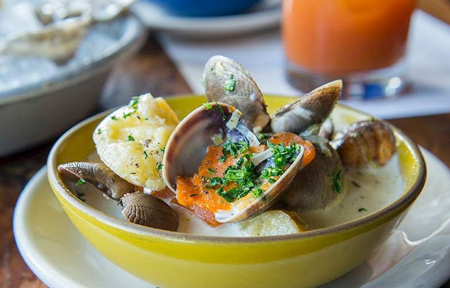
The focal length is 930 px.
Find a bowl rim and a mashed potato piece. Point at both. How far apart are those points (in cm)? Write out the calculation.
Bowl rim: pixel (222, 239), depth ≈ 32.2 cm
Mashed potato piece: pixel (136, 139), depth ≈ 37.6 cm
Difference in the image plane ≈ 4.9 cm
Depth difference = 37.6 − 32.2 = 5.4 cm
Straight-line distance = √(difference in the image plane² + depth difference²) = √(4.9² + 5.4²) = 7.3 cm
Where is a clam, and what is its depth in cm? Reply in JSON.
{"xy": [207, 136], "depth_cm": 36.8}
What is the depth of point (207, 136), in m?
0.37
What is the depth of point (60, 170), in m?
0.37
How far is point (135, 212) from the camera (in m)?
0.34
